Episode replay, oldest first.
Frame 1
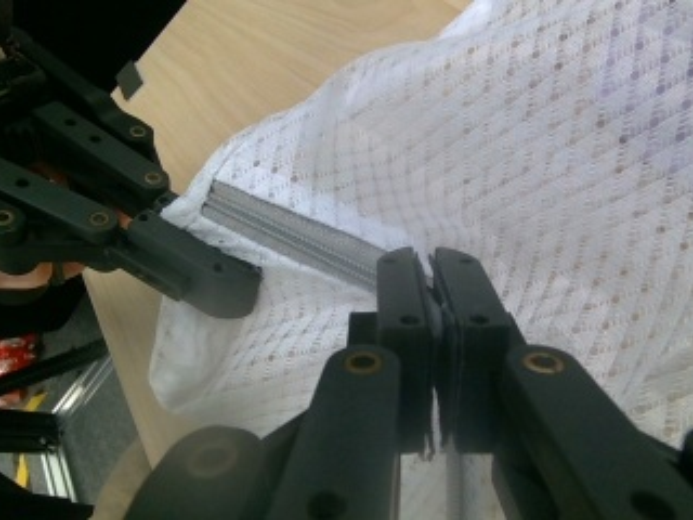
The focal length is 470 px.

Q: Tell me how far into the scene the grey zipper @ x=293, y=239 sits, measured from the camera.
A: 14.5 cm.
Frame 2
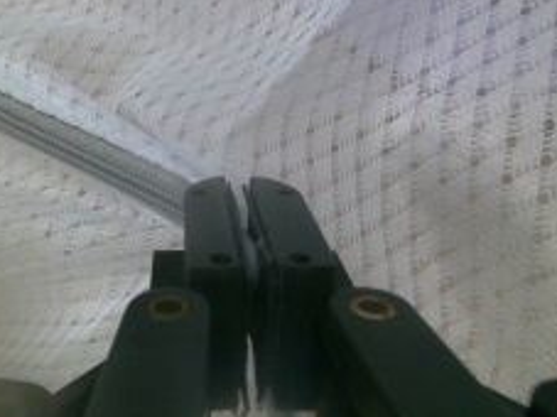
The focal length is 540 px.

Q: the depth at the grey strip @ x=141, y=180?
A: 12.5 cm.
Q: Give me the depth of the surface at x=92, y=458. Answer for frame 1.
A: 131.3 cm.
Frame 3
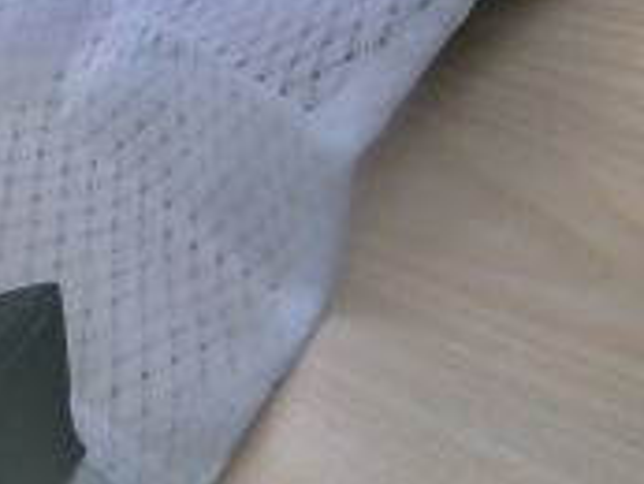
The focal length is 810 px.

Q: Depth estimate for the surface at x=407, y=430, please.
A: 16.8 cm.
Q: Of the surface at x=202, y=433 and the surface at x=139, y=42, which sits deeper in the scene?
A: The surface at x=139, y=42.
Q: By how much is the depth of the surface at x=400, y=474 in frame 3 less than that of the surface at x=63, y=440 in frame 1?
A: 124.1 cm.
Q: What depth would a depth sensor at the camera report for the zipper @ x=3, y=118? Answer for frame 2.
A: 13.8 cm.
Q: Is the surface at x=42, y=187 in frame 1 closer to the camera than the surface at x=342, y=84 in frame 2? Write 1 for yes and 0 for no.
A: 1
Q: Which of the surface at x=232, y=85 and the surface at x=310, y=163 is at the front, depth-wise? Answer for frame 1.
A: The surface at x=310, y=163.
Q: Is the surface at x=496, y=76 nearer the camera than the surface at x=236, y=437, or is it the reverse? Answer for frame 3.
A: The surface at x=236, y=437.
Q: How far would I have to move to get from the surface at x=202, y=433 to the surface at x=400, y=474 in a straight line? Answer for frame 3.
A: 4.2 cm.
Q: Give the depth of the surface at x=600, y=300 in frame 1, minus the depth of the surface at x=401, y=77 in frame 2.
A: -2.1 cm.
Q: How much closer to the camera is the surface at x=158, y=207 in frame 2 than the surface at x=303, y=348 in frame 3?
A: 5.4 cm.
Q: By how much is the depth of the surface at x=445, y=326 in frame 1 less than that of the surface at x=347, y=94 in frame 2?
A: 7.9 cm.
